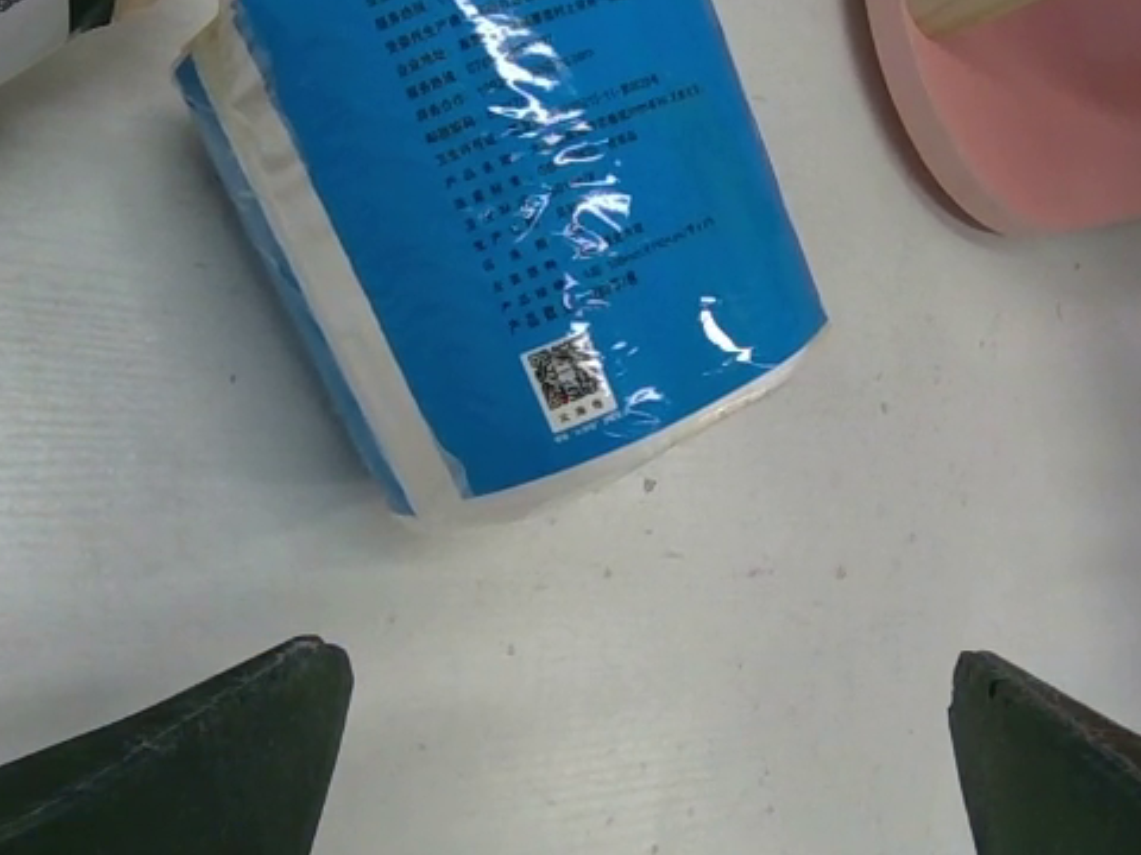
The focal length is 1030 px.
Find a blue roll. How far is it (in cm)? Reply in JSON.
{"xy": [509, 205], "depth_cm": 17.6}
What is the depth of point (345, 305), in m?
0.189
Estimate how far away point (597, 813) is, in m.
0.309
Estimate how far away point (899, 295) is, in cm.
40.1
